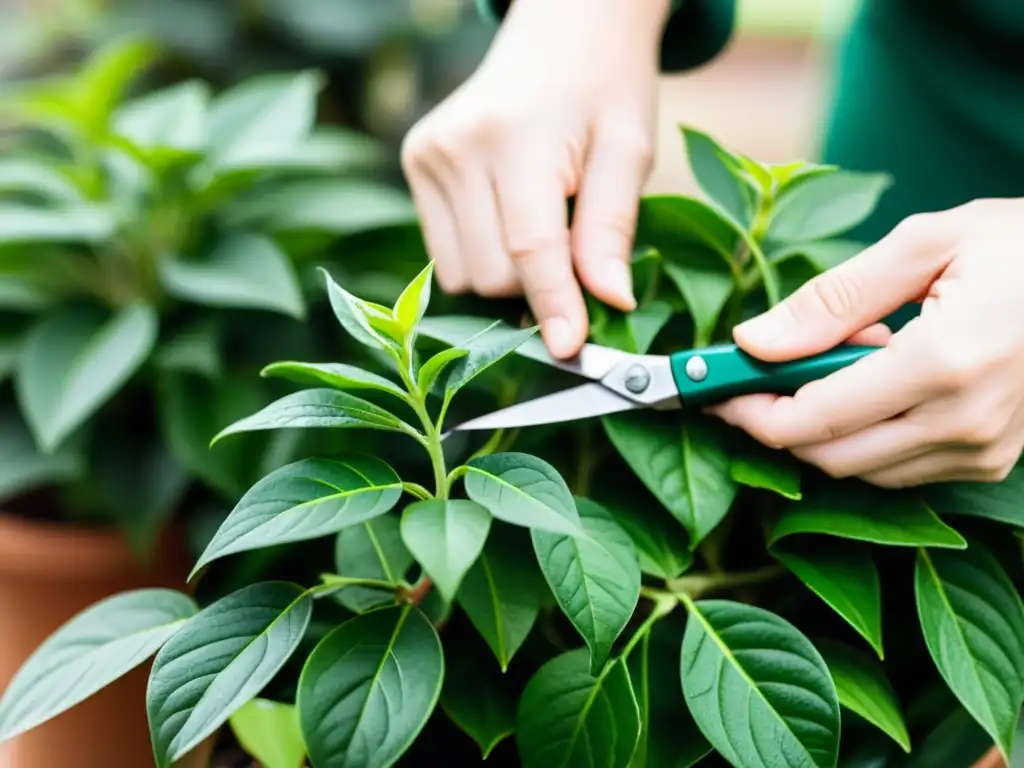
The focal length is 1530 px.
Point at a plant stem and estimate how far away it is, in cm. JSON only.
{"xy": [721, 581], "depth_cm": 53.1}
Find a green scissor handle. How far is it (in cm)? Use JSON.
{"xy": [752, 373], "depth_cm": 51.0}
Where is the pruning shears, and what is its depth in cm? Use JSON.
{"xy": [662, 381], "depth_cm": 51.3}
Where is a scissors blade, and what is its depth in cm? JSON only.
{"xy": [554, 409], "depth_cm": 52.0}
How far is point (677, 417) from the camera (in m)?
0.531
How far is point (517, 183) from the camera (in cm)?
57.2
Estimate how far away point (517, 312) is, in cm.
60.5
